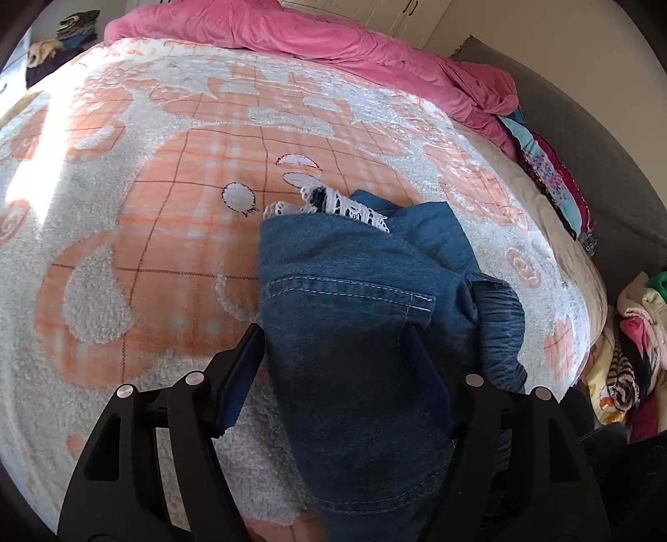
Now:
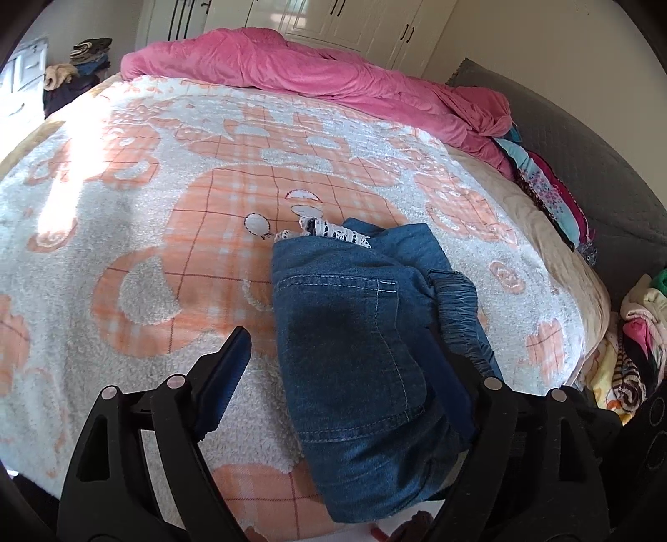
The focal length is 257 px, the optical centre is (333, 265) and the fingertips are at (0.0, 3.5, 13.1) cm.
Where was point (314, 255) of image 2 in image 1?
[324, 242]
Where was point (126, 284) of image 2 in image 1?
[70, 286]
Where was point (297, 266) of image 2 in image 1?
[299, 258]
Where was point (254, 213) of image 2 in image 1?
[235, 182]
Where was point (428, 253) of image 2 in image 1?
[451, 239]
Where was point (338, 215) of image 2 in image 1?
[342, 186]
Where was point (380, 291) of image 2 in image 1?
[412, 306]
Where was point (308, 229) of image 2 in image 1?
[313, 202]
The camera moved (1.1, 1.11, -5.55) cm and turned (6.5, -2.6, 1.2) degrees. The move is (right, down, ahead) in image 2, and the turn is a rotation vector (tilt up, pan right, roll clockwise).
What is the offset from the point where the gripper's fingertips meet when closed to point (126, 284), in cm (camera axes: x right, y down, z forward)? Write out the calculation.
Same point in image 1: (70, 286)
Lens distortion: too large to triangulate
Estimated depth ≈ 14.7 cm
Right of the camera ≈ -15.7 cm
Down from the camera ≈ 1.4 cm
Offset = (right, down, depth) − fingertips = (-15.7, 1.4, 14.7) − (0.0, 3.5, 13.1) = (-15.7, -2.1, 1.6) cm
Would closing now pinch that exact spot? no
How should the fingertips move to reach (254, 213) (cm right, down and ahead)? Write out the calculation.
Same point in image 1: (235, 182)
Lens distortion: small
Without the rotation = (235, 182) rotated by (-6.5, 2.6, -1.2) degrees = (249, 216)
Disparity in x = 249 − 254 = -5 px, too small to triangulate
Estimated depth ≈ 24.6 cm
Right of the camera ≈ -8.0 cm
Down from the camera ≈ -5.2 cm
Offset = (right, down, depth) − fingertips = (-8.0, -5.2, 24.6) − (0.0, 3.5, 13.1) = (-8.0, -8.7, 11.5) cm
Would closing now pinch that exact spot? no
